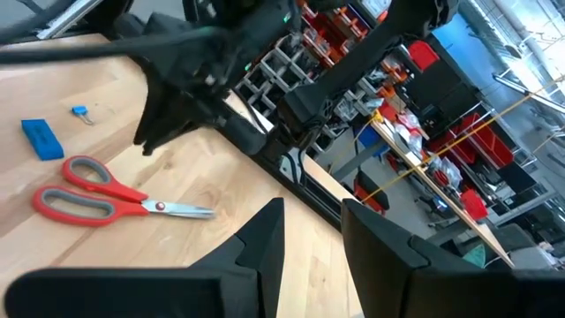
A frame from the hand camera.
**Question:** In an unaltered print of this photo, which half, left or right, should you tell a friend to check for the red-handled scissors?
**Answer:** left

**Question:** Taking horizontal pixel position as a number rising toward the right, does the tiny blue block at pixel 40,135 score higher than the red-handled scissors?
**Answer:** no

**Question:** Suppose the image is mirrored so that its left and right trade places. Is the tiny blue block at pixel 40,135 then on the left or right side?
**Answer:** right

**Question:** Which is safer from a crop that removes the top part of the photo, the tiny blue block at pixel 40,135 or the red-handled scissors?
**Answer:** the red-handled scissors

